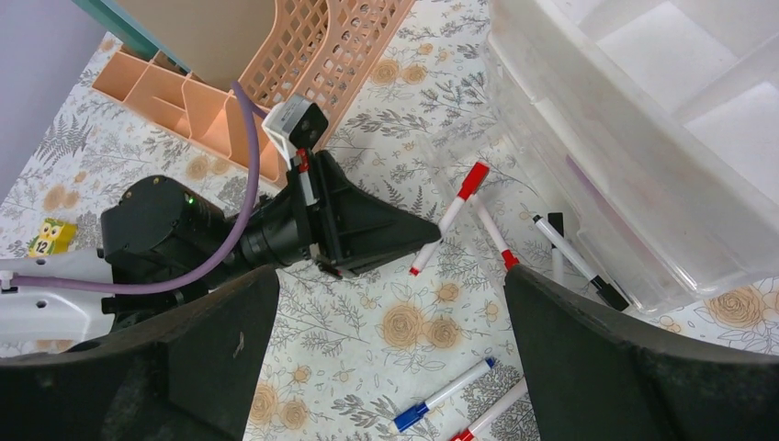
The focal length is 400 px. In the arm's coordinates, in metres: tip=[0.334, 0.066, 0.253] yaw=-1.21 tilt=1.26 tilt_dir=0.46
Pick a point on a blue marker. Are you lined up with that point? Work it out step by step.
Blue marker: at (412, 415)
Spot straight below the gripper: (475, 335)
Offset right in the picture ≈ -0.059 m
Offset up in the picture ≈ -0.070 m
Picture right, in the arm's axes = (cos(yaw), sin(yaw)) = (cos(-1.21), sin(-1.21)) = (0.353, -0.936)
Picture up, in the arm's axes = (-sin(yaw), cos(yaw)) = (0.936, 0.353)
Move = offset right × picture right + offset up × picture up = -0.059 × (0.353, -0.936) + (-0.070) × (0.936, 0.353) = (-0.086, 0.031) m
Goal = tip + move = (0.334, 0.066) + (-0.086, 0.031) = (0.248, 0.097) m
Distance to move = √((-0.086)² + 0.031²) = 0.091 m
Lined up (within 0.02 m)? 0.091 ≥ 0.02, so no
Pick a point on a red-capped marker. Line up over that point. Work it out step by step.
Red-capped marker: at (477, 175)
Spot straight below the gripper: (475, 335)
Offset right in the picture ≈ 0.021 m
Offset up in the picture ≈ 0.121 m
Picture right, in the arm's axes = (cos(yaw), sin(yaw)) = (cos(-1.21), sin(-1.21)) = (0.353, -0.936)
Picture up, in the arm's axes = (-sin(yaw), cos(yaw)) = (0.936, 0.353)
Move = offset right × picture right + offset up × picture up = 0.021 × (0.353, -0.936) + 0.121 × (0.936, 0.353) = (0.121, 0.023) m
Goal = tip + move = (0.334, 0.066) + (0.121, 0.023) = (0.455, 0.089) m
Distance to move = √(0.121² + 0.023²) = 0.123 m
Lined up before the move (within 0.02 m)? 0.123 ≥ 0.02, so no
